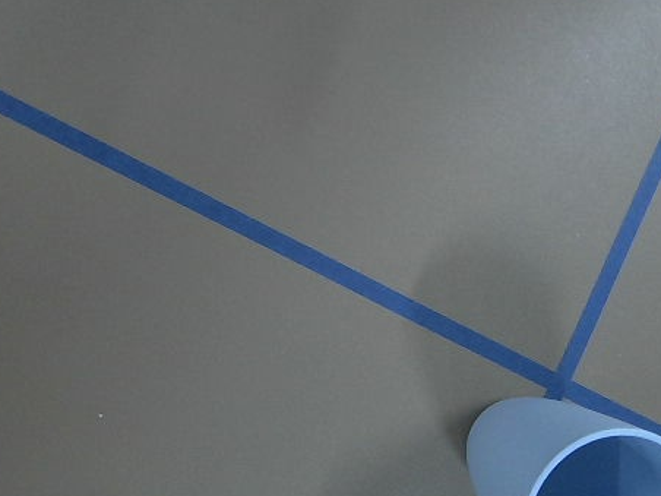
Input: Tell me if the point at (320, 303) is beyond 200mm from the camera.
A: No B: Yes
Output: B
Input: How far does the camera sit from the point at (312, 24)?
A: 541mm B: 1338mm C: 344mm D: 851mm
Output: C
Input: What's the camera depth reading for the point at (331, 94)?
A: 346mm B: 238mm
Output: A
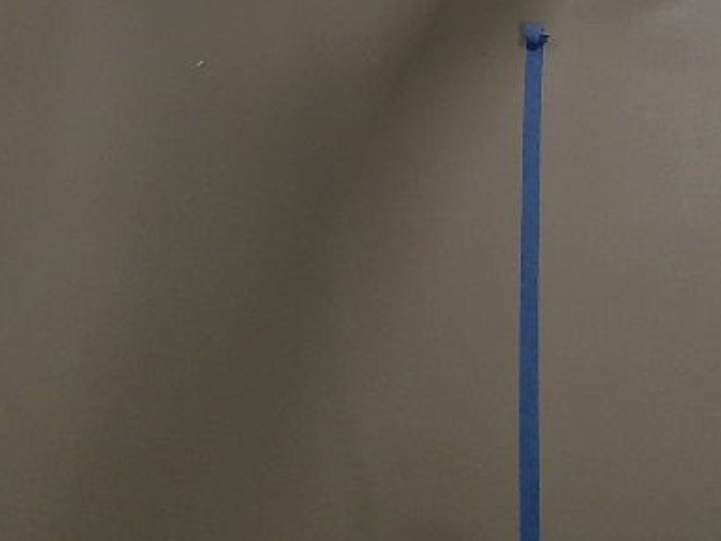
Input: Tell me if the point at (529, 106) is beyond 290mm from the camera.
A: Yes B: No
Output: A
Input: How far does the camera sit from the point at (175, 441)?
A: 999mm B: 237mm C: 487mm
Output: C
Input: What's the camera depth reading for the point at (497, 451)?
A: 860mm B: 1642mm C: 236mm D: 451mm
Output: D
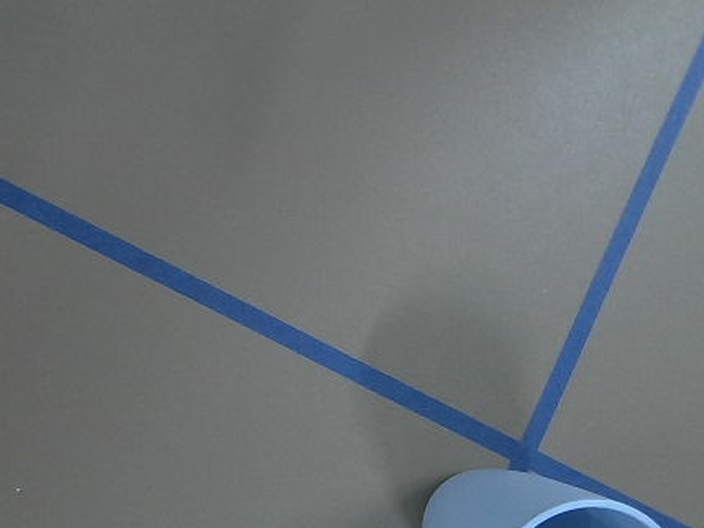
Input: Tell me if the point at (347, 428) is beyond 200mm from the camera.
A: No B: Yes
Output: B
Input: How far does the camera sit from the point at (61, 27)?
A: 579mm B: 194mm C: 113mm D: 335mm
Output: D
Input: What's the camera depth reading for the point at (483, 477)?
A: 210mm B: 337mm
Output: B
